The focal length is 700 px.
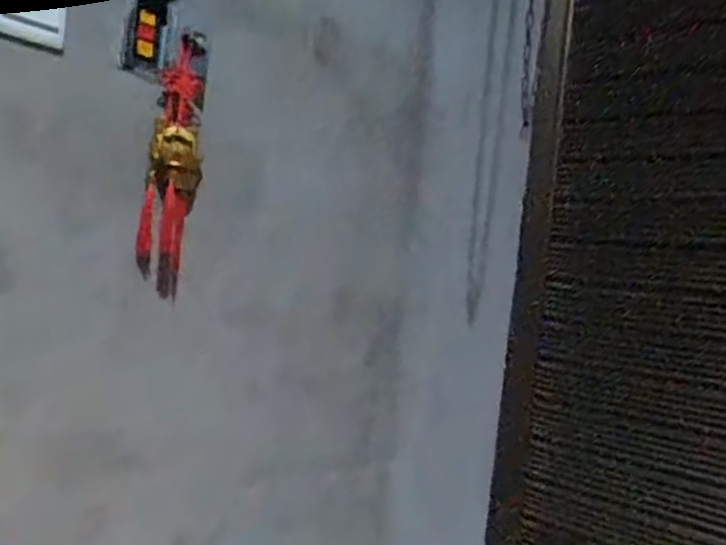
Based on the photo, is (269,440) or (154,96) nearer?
(154,96)

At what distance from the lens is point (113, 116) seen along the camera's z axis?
0.963 meters

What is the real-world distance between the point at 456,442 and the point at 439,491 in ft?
0.422

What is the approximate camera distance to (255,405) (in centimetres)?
120.0

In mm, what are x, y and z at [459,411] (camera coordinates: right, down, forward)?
(192, 276, 1400)

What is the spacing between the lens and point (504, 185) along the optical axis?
139.1cm

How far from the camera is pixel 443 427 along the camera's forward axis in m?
1.436

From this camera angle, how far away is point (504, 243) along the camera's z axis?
1.353 meters

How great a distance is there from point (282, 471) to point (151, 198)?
53.1cm

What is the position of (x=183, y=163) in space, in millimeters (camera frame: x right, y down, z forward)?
(-240, -145, 938)

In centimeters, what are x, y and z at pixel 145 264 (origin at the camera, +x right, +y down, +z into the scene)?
(-30.1, -1.0, 97.7)

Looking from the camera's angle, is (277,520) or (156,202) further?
(277,520)

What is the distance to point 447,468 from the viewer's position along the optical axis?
1.471 m

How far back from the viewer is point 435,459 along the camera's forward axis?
4.829ft

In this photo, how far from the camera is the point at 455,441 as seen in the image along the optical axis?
1.446m

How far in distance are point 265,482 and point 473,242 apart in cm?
59.0

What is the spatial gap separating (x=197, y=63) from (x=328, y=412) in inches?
24.85

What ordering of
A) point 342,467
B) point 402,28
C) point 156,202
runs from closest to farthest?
point 156,202 → point 402,28 → point 342,467

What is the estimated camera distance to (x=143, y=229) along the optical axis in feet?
3.202

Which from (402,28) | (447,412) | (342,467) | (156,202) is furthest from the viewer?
(447,412)

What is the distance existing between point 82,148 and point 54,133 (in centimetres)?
4.0

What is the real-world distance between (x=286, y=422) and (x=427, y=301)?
36.2cm

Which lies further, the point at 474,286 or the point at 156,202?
the point at 474,286
